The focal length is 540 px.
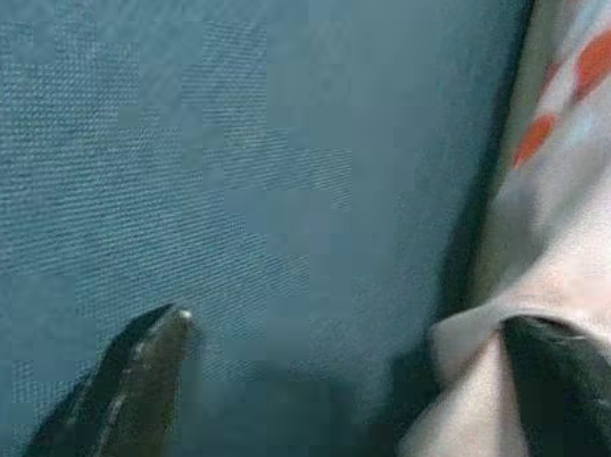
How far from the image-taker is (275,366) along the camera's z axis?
0.153 metres

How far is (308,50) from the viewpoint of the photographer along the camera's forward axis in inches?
6.04

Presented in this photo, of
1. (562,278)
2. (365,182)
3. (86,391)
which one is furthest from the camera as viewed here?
(365,182)

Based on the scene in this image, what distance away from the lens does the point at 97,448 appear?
7.0 centimetres

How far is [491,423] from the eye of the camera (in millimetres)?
104

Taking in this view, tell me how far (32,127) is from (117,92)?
0.73 inches

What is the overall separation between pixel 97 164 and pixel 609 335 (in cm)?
10.9

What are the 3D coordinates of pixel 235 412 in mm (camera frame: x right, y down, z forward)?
(-19, 51, 145)

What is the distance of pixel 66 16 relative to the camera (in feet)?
0.339

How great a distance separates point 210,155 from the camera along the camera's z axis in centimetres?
13.0

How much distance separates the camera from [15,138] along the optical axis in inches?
3.91

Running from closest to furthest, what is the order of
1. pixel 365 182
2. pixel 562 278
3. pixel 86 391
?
pixel 86 391, pixel 562 278, pixel 365 182

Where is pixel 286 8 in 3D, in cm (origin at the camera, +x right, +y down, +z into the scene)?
(-0.5, -5.8, 14.6)

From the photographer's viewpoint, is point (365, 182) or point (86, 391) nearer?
point (86, 391)

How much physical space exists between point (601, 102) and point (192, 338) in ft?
0.391

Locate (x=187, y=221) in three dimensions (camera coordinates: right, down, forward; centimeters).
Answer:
(-2.8, -0.1, 12.7)

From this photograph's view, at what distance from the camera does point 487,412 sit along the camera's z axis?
0.105 metres

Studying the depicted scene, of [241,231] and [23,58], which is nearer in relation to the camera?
[23,58]

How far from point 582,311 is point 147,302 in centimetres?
9.3

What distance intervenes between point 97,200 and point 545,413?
0.095 m

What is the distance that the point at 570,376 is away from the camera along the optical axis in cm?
8.4
